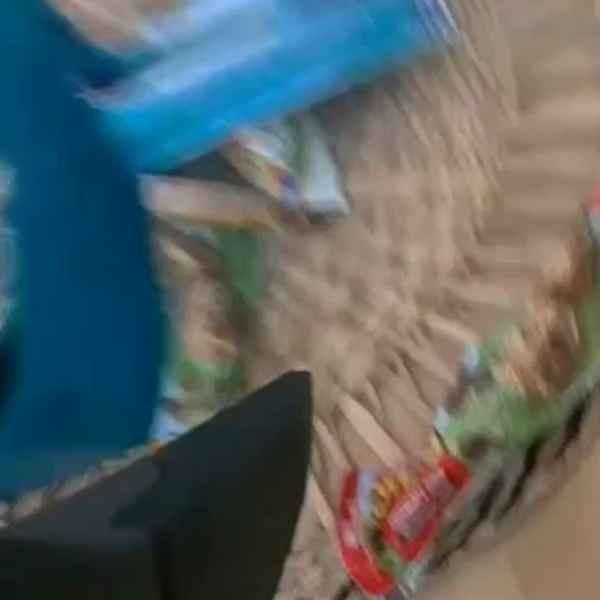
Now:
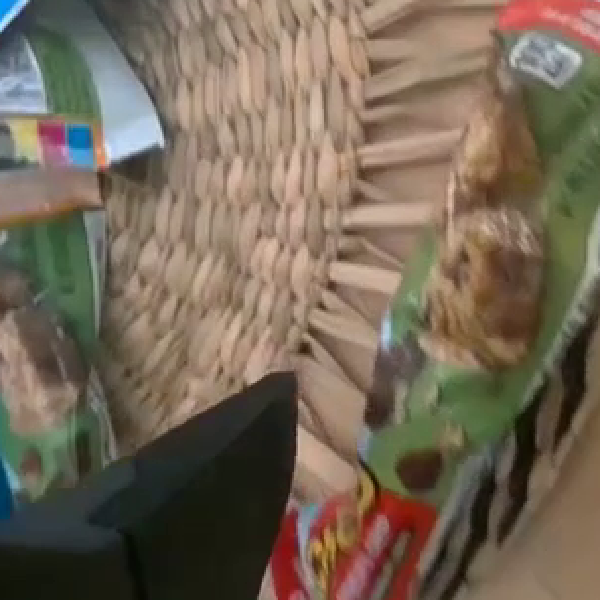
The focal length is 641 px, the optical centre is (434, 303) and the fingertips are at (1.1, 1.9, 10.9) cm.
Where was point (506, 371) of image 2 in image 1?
[540, 403]
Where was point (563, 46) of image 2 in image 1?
out of view
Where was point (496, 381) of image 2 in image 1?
[532, 407]
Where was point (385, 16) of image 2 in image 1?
[514, 175]
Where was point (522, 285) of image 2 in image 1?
[566, 353]
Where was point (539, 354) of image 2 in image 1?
[563, 400]
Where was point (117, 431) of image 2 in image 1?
[240, 384]
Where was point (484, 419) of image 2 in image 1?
[519, 427]
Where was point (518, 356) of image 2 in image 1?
[550, 396]
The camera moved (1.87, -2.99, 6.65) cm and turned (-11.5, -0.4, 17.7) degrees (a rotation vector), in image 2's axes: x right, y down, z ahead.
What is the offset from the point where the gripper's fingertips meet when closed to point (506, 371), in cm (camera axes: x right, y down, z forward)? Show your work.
In image 1: (540, 403)
Lens distortion: small
Without the rotation = (540, 403) rotated by (11.5, 0.4, -17.7) degrees = (549, 238)
Shift in y = 238 - 371 = -133 px
Pixels from centre = 238 - 303 = -65 px
Depth = (focal length * move down - pixels from centre * move ahead) / shift = (641 * (-2.99) - (-65) * 6.65) / (-133) = (-1916.59 - (-432.25)) / (-133) = -1484.34 / (-133) = 11.2 cm
Right of the camera = (x - centre x) * depth / focal length = (506 - 434) * 11.2 / 641 = 1.3 cm
Down from the camera = (y - centre y) * depth / focal length = (371 - 303) * 11.2 / 641 = 1.2 cm
Offset = (right, down, depth) - fingertips = (1.3, 1.2, 11.2) - (1.1, 1.9, 10.9) = (0.2, -0.7, 0.3) cm
Would closing now pinch that exact spot? maybe
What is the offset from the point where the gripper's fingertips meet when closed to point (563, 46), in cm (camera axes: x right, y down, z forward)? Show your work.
In image 1: out of view, so can't triangulate
Estimated depth: about 10.0 cm
Right of the camera = (x - centre x) * depth / focal length = (563 - 434) * 10.0 / 641 = 2.0 cm
Down from the camera = (y - centre y) * depth / focal length = (46 - 303) * 10.0 / 641 = -4.0 cm
Offset = (right, down, depth) - fingertips = (2.0, -4.0, 10.0) - (1.1, 1.9, 10.9) = (0.9, -5.9, -0.9) cm
Would closing now pinch that exact spot? no
